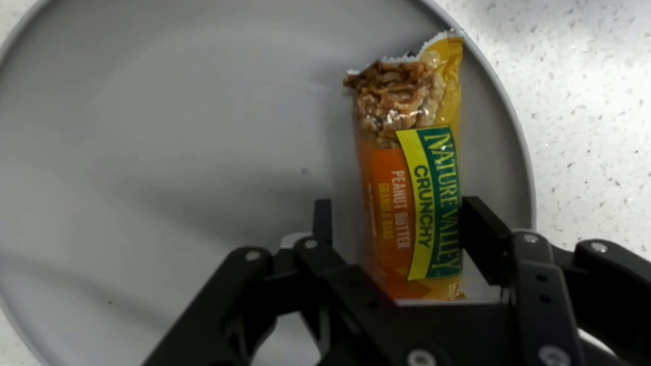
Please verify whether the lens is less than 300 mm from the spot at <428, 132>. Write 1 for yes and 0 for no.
1
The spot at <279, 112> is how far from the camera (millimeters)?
172 mm
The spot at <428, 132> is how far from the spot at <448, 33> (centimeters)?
4.0 cm
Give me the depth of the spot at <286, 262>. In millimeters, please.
119 mm
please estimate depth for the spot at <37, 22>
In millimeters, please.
155 mm
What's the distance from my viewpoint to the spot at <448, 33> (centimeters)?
14.6 cm
